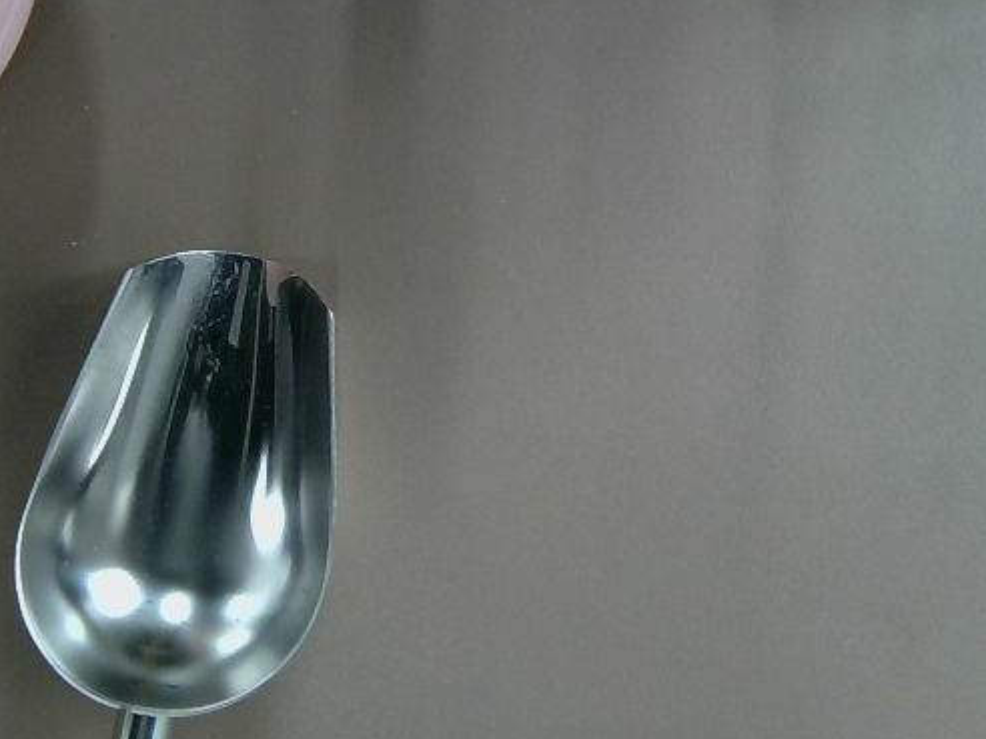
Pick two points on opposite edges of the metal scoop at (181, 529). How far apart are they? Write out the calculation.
True size ≈ 15.1 cm
Edge pixels: (118, 707), (277, 264)
Size in pixels = √((277 − 118)² + (707 − 264)²) = 471 px
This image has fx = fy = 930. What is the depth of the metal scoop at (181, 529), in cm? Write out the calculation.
Distance = focal length × true size ÷ size in pixels = 930 × 15.1 ÷ 471 = 29.8 cm
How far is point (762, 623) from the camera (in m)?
0.34
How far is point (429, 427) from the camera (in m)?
0.33
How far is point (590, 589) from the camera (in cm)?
34.0
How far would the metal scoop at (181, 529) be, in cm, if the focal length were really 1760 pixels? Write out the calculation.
Distance = focal length × true size ÷ size in pixels = 1760 × 15.1 ÷ 471 = 56.4 cm
